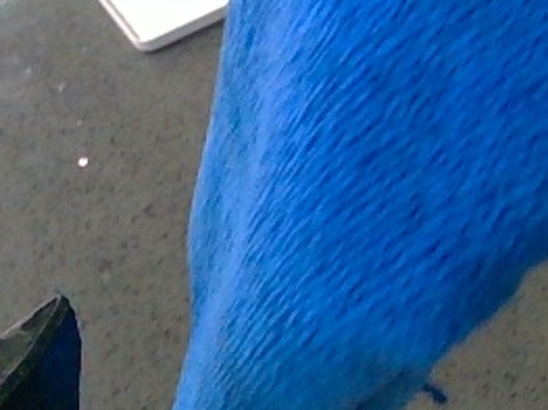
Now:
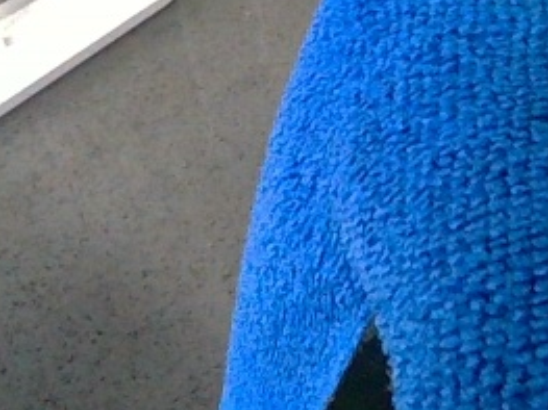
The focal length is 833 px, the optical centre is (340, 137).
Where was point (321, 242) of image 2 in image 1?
moved
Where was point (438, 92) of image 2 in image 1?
moved
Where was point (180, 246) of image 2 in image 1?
hidden
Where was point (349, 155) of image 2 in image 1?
moved
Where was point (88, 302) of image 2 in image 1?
hidden
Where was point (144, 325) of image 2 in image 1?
hidden
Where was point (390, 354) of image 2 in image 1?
on the gripper
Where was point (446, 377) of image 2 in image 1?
on the gripper
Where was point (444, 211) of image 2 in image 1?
moved
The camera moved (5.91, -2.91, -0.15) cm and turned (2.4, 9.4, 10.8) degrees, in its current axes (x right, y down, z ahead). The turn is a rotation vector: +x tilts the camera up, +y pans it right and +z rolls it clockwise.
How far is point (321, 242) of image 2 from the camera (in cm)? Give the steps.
In image 1: it moved, so can't triangulate
Estimated depth ~ 9.7 cm
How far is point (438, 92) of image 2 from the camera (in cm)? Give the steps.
In image 1: it moved, so can't triangulate
Estimated depth ~ 8.4 cm
